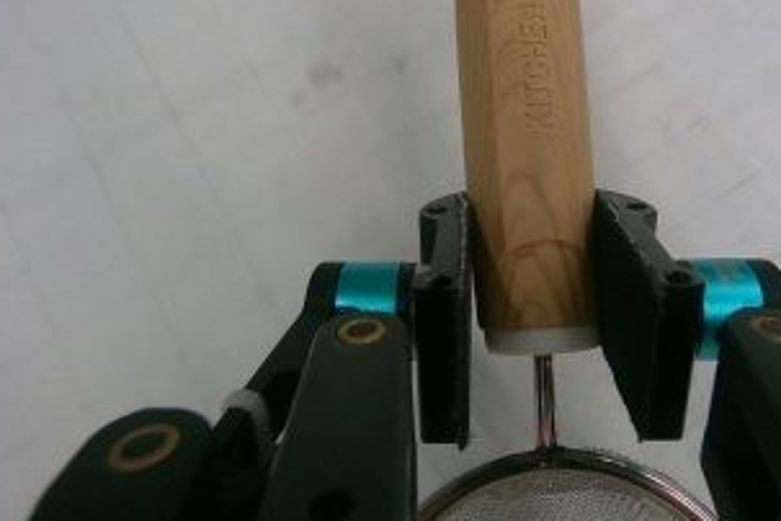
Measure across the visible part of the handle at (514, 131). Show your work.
Physical span ≈ 2.3 cm
Edge pixels: (465, 135), (588, 126)
Apparent span = √((588 - 465)² + (135 - 126)²) = 123 px
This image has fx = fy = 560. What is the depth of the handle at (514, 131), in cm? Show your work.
Depth = focal length · physical span / apparent span = 560 · 2.3 / 123 = 10.5 cm
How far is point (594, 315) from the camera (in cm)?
9.4
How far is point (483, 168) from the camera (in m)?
0.10
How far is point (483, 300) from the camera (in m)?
0.10
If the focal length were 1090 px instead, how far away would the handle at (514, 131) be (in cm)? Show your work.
Depth = focal length · physical span / apparent span = 1090 · 2.3 / 123 = 20.4 cm
